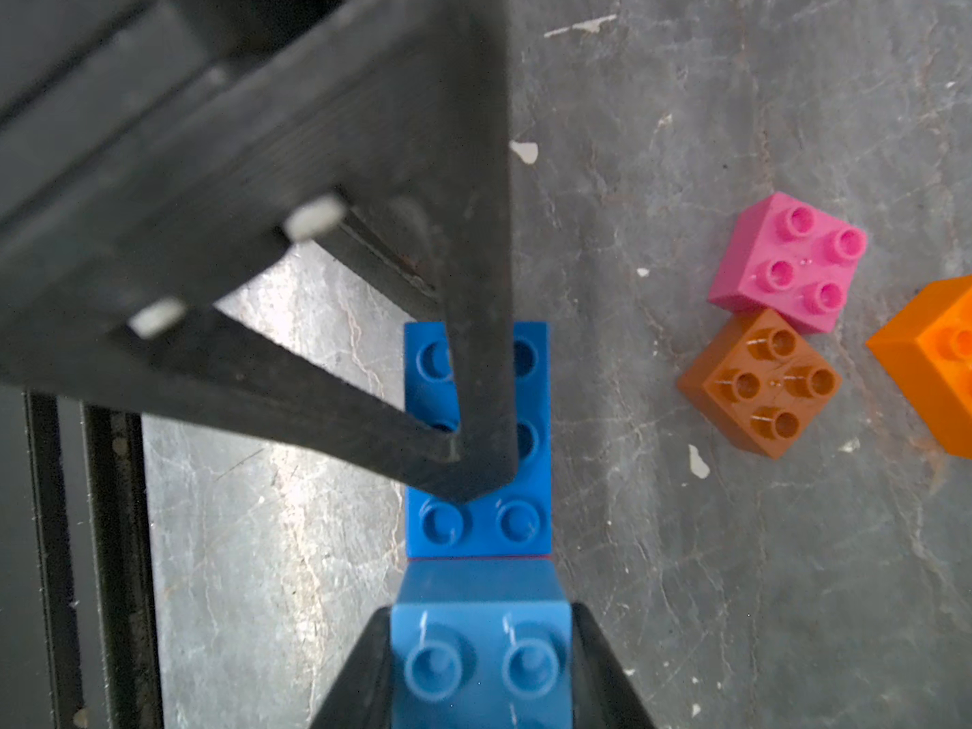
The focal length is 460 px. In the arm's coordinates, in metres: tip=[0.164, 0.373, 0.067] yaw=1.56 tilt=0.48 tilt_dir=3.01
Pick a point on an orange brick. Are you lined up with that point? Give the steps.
Orange brick: pixel (962, 349)
Going straight down, the gripper lands at: (481, 629)
Error right in the picture ≈ 0.149 m
Error up in the picture ≈ 0.059 m
Picture right, in the arm's axes = (cos(yaw), sin(yaw)) = (cos(1.56), sin(1.56)) = (0.011, 1.000)
Picture up, in the arm's axes = (-sin(yaw), cos(yaw)) = (-1.000, 0.011)
Move = error right × picture right + error up × picture up = 0.149 × (0.011, 1.000) + 0.059 × (-1.000, 0.011) = (-0.057, 0.150) m
Target = tip + move = (0.164, 0.373) + (-0.057, 0.150) = (0.107, 0.523) m
Length of the move = √((-0.057)² + 0.150²) = 0.160 m
Lined up (within 0.02 m)? 0.160 ≥ 0.02, so no
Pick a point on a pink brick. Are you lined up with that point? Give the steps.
Pink brick: pixel (793, 256)
Going straight down, the gripper lands at: (481, 629)
Error right in the picture ≈ 0.097 m
Error up in the picture ≈ 0.084 m
Picture right, in the arm's axes = (cos(yaw), sin(yaw)) = (cos(1.56), sin(1.56)) = (0.011, 1.000)
Picture up, in the arm's axes = (-sin(yaw), cos(yaw)) = (-1.000, 0.011)
Move = error right × picture right + error up × picture up = 0.097 × (0.011, 1.000) + 0.084 × (-1.000, 0.011) = (-0.083, 0.098) m
Target = tip + move = (0.164, 0.373) + (-0.083, 0.098) = (0.081, 0.471) m
Length of the move = √((-0.083)² + 0.098²) = 0.128 m
Lined up (within 0.02 m)? 0.128 ≥ 0.02, so no
